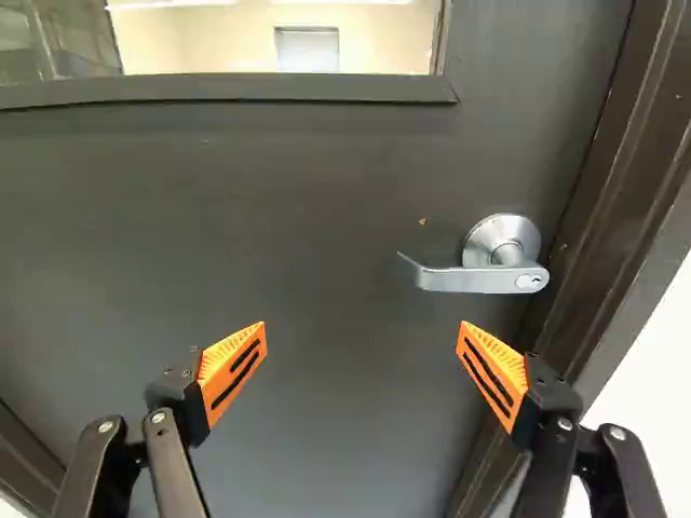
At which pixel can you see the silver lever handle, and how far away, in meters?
[479,277], 0.242 meters

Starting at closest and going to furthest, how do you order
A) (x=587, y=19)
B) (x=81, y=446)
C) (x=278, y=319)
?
(x=81, y=446) → (x=587, y=19) → (x=278, y=319)

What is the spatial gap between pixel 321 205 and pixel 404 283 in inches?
5.42

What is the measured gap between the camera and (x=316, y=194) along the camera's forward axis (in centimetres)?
27.8

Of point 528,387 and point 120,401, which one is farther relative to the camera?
point 120,401

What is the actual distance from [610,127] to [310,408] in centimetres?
51.6

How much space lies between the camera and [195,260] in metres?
0.316

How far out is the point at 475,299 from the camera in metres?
0.331

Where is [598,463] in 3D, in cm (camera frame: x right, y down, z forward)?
(9.7, 7.7, 9.8)

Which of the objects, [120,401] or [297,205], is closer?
[297,205]

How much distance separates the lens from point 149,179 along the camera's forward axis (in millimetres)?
276

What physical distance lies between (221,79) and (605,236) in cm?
38.9

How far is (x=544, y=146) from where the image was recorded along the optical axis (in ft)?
0.825

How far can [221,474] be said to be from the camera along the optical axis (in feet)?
1.735

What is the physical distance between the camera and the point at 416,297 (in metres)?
0.331

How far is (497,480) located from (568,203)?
1.477 ft

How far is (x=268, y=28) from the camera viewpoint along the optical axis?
232 millimetres

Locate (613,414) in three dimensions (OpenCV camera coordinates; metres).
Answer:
(0.364, 0.202, 0.348)
